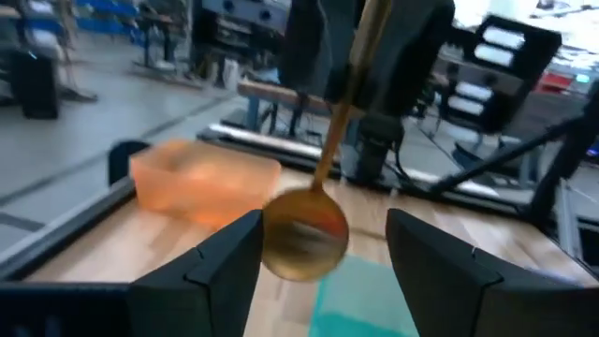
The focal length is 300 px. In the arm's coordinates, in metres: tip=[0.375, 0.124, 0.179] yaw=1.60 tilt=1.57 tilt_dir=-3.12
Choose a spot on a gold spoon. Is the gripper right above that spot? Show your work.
Gold spoon: at (306, 228)
Where the gripper would land: (321, 257)
Offset right in the image ≈ -0.007 m
Offset up in the image ≈ 0.006 m
Image right, in the arm's axes = (cos(yaw), sin(yaw)) = (cos(1.60), sin(1.60)) = (-0.029, 1.000)
Image up, in the arm's axes = (-sin(yaw), cos(yaw)) = (-1.000, -0.029)
Move = offset right × image right + offset up × image up = -0.007 × (-0.029, 1.000) + 0.006 × (-1.000, -0.029) = (-0.006, -0.007) m
New position = tip + move = (0.375, 0.124) + (-0.006, -0.007) = (0.369, 0.117) m
Distance to move = √((-0.006)² + (-0.007)²) = 0.009 m
Lined up (within 0.02 m)? 0.009 < 0.02, so yes
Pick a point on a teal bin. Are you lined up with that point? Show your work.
Teal bin: at (360, 308)
Where the gripper would land: (321, 257)
Offset right in the image ≈ 0.082 m
Offset up in the image ≈ 0.147 m, after correcting for the viewing angle (in raw pixels, the point is below the landing spot)
Image right, in the arm's axes = (cos(yaw), sin(yaw)) = (cos(1.60), sin(1.60)) = (-0.029, 1.000)
Image up, in the arm's axes = (-sin(yaw), cos(yaw)) = (-1.000, -0.029)
Move = offset right × image right + offset up × image up = 0.082 × (-0.029, 1.000) + 0.147 × (-1.000, -0.029) = (-0.149, 0.078) m
New position = tip + move = (0.375, 0.124) + (-0.149, 0.078) = (0.226, 0.202) m
Distance to move = √((-0.149)² + 0.078²) = 0.168 m
Lined up (within 0.02 m)? 0.168 ≥ 0.02, so no
